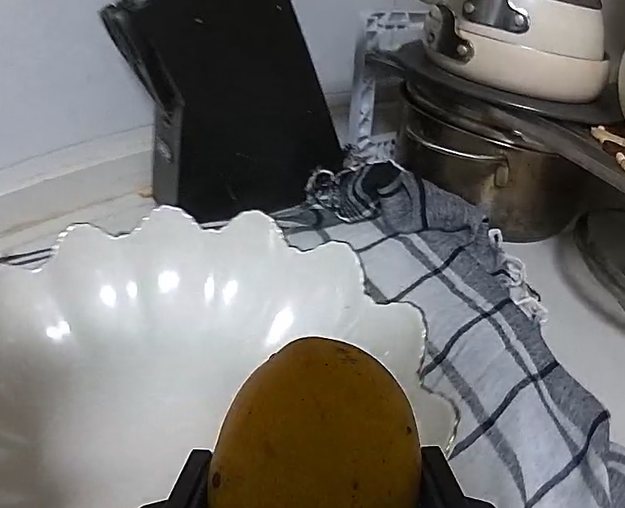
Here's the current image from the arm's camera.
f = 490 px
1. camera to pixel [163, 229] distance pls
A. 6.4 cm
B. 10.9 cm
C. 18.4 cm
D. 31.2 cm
D. 31.2 cm
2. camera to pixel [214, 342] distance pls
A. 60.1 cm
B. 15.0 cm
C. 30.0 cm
C. 30.0 cm
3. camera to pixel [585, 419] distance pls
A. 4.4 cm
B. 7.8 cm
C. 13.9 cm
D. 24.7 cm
D. 24.7 cm
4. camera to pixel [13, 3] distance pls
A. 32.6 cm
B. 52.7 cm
A. 32.6 cm
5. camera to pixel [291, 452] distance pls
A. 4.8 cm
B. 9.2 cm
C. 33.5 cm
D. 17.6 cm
B. 9.2 cm
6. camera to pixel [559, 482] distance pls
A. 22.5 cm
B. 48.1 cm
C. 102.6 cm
A. 22.5 cm
